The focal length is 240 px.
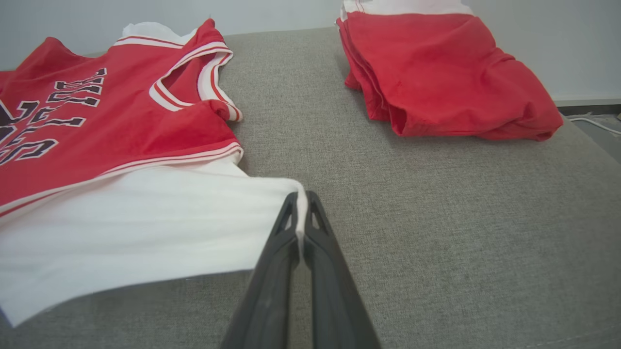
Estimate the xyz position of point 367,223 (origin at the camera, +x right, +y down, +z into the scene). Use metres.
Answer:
(0.035, 0.019, 0.149)

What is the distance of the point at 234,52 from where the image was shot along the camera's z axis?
288 mm

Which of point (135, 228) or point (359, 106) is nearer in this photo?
point (135, 228)

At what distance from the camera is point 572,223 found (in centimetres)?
14.9

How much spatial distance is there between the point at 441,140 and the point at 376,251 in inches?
4.35

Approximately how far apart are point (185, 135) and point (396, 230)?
170mm

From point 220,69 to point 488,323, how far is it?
311 millimetres

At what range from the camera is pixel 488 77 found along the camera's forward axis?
184 millimetres

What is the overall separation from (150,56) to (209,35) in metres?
0.078

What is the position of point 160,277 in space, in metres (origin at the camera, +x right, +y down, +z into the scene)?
(-0.085, 0.048, 0.133)

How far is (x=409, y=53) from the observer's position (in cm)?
18.9

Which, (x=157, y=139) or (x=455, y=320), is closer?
(x=455, y=320)

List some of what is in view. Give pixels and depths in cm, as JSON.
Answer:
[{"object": "white sleeve", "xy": [145, 228], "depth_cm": 14.3}]

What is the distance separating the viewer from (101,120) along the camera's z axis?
0.682 ft

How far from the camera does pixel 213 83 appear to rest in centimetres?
23.4

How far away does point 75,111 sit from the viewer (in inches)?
8.63

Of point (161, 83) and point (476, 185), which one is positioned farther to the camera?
point (161, 83)

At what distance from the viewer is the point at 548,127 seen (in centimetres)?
17.3
